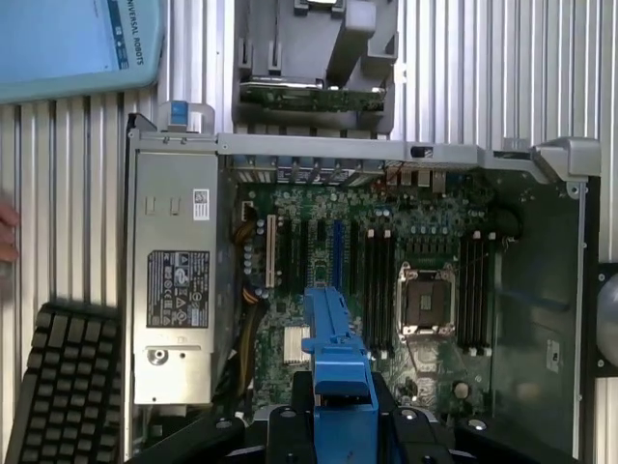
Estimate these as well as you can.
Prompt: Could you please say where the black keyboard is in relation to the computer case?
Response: The black keyboard is next to the computer case, on its left side.

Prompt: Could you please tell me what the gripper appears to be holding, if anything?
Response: Nothing that can be seen

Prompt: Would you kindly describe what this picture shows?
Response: A blue robot gripper reaches over an open computer case with a green circuit board inside, with a keyboard and a Universal Robots teach pendant nearby on a ridged metal surface.

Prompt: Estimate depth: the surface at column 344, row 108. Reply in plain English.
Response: It's about 454 millimetres away.

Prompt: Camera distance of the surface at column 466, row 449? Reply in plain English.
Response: 104 millimetres or so.

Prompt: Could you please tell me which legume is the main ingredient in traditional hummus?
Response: Chickpeas

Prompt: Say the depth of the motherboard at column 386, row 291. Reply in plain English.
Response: About 480 millimetres from the camera.

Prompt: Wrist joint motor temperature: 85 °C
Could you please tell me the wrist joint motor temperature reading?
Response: 85 °C

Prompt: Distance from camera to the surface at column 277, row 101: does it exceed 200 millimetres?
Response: Yes.

